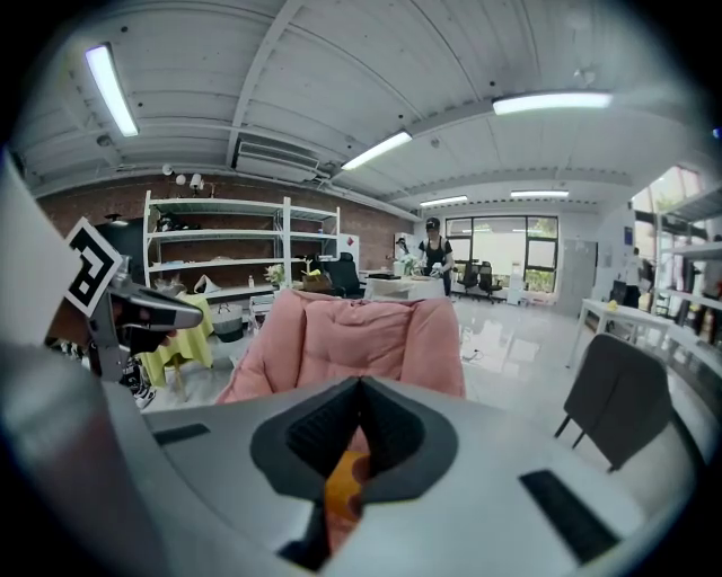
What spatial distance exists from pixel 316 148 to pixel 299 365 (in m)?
2.957

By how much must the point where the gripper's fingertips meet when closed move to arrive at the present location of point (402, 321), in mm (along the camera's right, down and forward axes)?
(133, 45, 418)

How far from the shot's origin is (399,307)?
21.81 inches

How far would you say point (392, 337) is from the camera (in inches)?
20.25

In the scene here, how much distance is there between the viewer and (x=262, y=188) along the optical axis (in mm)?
2511

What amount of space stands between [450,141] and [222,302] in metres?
4.296

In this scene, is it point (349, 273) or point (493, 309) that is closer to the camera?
point (349, 273)

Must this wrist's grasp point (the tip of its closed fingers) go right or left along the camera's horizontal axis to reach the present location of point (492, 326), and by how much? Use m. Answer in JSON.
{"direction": "right", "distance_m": 2.249}

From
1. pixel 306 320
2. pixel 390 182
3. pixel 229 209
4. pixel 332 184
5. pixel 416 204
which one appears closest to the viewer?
pixel 306 320

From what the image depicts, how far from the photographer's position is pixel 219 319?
1.735 m

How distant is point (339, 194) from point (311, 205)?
647 mm

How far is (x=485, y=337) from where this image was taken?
2.132 meters

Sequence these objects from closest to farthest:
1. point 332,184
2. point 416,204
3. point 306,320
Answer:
point 306,320 < point 332,184 < point 416,204

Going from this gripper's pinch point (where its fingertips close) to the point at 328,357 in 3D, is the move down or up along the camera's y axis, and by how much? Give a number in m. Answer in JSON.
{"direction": "down", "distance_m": 0.174}

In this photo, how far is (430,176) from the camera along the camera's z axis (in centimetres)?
310.8

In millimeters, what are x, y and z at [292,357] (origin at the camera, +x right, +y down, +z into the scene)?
(-228, 221, 518)

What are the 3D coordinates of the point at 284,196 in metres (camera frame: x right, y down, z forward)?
(-1.448, -1.767, 2.805)

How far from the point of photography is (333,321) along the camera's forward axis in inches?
22.17

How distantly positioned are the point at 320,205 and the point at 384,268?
2.329 m

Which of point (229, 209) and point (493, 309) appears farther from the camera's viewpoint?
point (493, 309)

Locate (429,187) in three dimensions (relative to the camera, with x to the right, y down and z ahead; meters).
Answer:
(1.564, -2.405, 3.471)

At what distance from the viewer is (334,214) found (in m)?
2.935

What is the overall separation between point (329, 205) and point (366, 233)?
1.190m

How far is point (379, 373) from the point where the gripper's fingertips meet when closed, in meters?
0.457

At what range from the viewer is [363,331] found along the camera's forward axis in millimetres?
531

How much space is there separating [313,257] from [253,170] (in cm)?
183.8
